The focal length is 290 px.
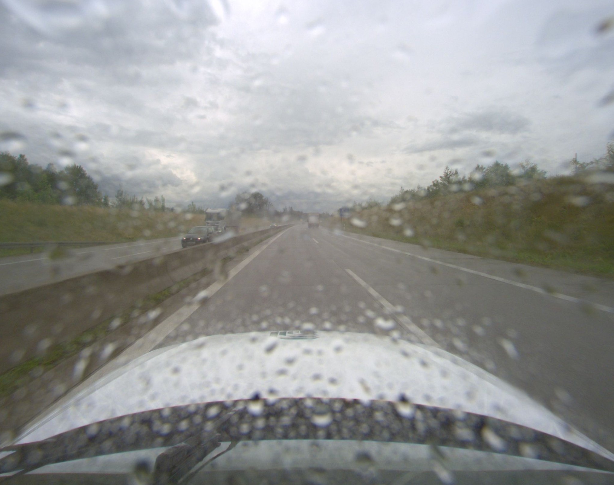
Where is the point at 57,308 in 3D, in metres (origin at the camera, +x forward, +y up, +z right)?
(3.69, -0.84, -3.25)

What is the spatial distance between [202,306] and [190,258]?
344cm

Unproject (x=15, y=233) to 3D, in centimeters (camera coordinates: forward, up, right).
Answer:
(2037, 67, -2158)

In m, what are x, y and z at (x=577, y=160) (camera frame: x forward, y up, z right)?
(21.29, 5.70, 18.78)

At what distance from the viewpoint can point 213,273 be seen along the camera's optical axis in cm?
920

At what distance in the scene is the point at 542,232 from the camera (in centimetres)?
1591

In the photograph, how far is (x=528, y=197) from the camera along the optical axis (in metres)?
20.7

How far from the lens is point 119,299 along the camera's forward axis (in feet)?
16.3

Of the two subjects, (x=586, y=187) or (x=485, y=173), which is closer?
(x=586, y=187)

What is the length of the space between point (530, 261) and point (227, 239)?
39.7ft

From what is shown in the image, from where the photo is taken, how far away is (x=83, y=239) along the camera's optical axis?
2535 centimetres

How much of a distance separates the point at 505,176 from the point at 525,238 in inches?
596

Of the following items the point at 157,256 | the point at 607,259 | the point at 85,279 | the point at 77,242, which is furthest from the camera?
the point at 77,242

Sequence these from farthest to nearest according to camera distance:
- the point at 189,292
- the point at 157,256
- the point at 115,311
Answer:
the point at 157,256, the point at 189,292, the point at 115,311

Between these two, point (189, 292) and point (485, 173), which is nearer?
point (189, 292)

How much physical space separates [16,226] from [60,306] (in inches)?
1014

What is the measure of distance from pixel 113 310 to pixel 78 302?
0.75 meters

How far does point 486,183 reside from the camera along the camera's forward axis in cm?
3139

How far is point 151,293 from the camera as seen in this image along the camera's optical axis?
5.76 m

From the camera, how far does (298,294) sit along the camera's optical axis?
6351mm

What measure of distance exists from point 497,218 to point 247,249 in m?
16.7

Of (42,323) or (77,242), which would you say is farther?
(77,242)

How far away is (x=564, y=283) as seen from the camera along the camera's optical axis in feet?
25.0
